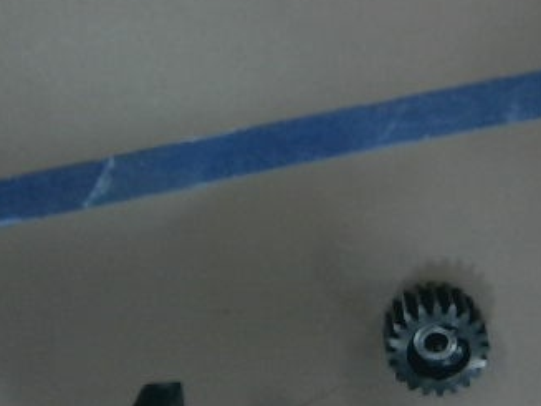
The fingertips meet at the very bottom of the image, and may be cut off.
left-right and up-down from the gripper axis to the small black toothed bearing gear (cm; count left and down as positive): [-1, -1]
